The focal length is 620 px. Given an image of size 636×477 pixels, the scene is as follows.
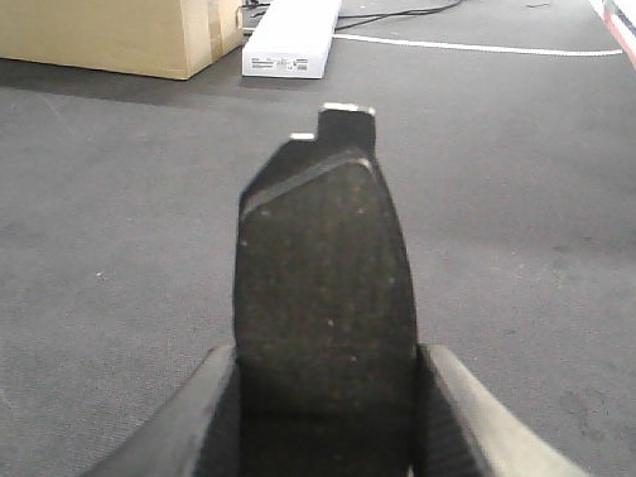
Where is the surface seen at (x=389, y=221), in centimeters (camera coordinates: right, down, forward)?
(1.4, -0.3, 11.9)

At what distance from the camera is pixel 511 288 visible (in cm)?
57.4

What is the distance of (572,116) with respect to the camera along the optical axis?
0.936 meters

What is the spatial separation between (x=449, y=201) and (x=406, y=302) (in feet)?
1.999

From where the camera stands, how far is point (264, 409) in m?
0.121

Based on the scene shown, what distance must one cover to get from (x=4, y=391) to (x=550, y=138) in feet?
2.394

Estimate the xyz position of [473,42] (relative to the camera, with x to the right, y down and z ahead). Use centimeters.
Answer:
(32.0, -40.3, 128.1)

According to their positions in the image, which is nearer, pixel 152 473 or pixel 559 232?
pixel 152 473

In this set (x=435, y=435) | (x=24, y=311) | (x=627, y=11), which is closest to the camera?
(x=435, y=435)

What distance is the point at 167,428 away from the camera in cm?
8.7

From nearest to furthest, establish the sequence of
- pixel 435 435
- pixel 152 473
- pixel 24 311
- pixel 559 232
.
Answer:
pixel 152 473, pixel 435 435, pixel 24 311, pixel 559 232

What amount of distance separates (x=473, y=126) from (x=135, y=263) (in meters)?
0.532

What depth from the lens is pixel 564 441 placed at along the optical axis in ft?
1.398

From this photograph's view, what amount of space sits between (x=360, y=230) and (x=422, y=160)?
2.313ft

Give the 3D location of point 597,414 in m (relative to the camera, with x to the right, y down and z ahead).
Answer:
(0.199, 0.126, 0.445)

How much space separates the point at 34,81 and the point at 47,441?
0.795 meters

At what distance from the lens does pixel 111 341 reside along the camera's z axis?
510 millimetres

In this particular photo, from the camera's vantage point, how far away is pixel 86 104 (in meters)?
0.964

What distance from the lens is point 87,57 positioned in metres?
1.085

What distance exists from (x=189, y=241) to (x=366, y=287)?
535 millimetres

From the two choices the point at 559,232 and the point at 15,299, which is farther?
the point at 559,232

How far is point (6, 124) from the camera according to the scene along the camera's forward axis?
0.894 metres

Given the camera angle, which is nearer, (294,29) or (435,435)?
(435,435)
